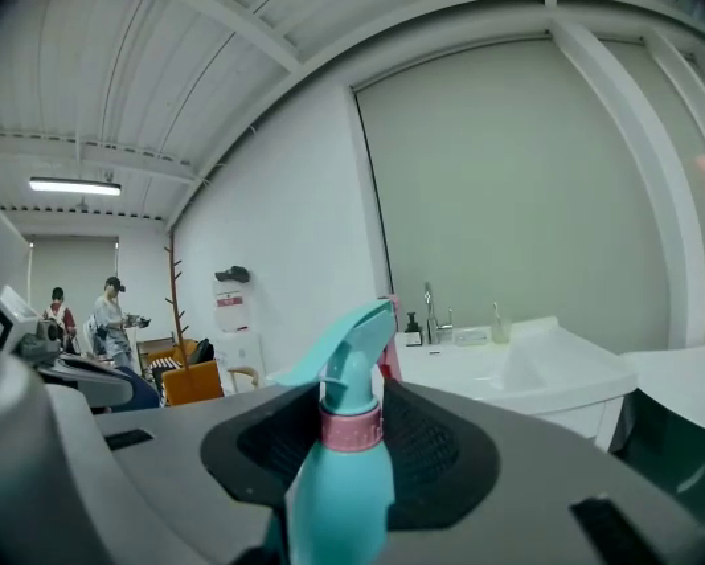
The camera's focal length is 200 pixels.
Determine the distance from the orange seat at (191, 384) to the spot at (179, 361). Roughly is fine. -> approx. 165 centimeters
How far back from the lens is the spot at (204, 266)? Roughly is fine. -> approx. 208 centimeters
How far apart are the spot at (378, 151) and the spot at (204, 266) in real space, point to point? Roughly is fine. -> approx. 226 centimeters
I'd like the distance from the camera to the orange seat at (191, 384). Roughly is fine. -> approx. 116 centimeters
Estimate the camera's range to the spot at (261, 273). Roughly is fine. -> approx. 143 centimeters
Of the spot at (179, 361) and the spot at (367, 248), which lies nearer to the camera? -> the spot at (367, 248)
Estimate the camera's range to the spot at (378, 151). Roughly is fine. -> approx. 109 centimeters
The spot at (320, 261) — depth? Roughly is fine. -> approx. 113 centimeters
